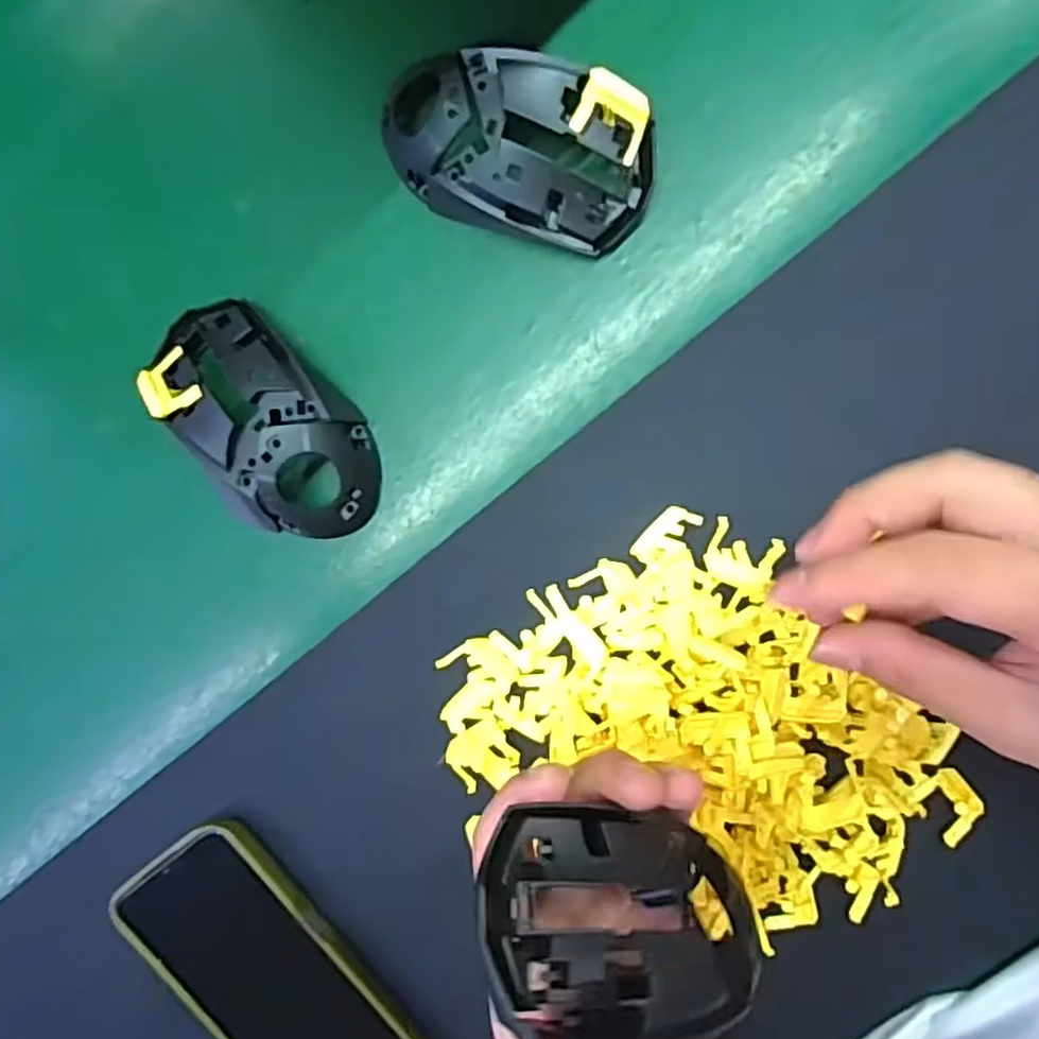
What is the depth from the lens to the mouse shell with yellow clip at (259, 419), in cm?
32.7
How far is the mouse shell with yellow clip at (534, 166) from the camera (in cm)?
30.6
